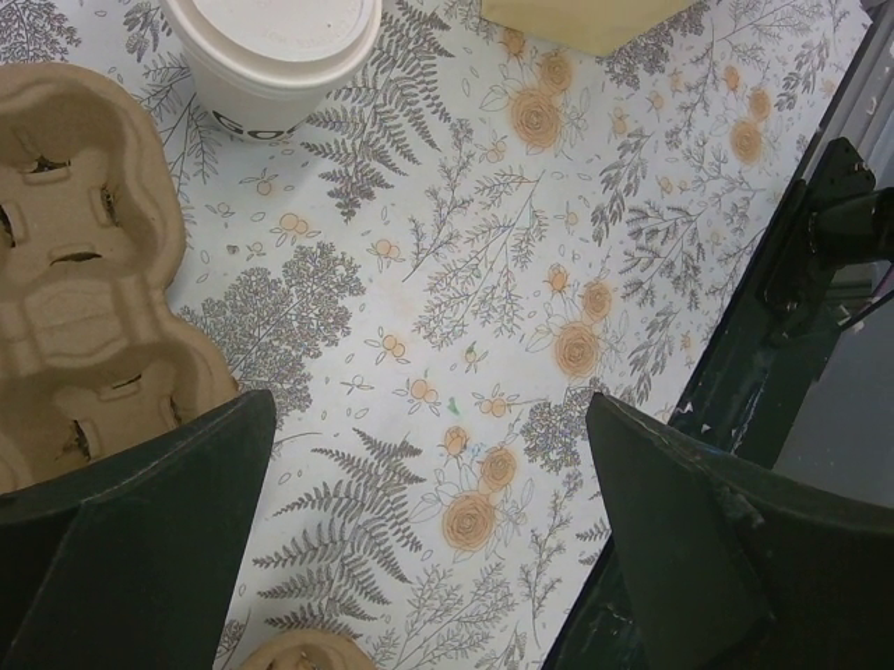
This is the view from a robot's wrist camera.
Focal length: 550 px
1. Based on the image, should the gripper go right or left to steer clear of the cup at x=266, y=59?
(A) right
(B) left
A
2. If the gripper's fingertips can go 8cm, is the white lid at x=294, y=31 too far away to reach in a straight line?
(A) Yes
(B) No
A
3. If the gripper travels 7cm the way it's pointing, do its fingertips pass the point level with the cup at x=266, y=59?
(A) No
(B) Yes
A
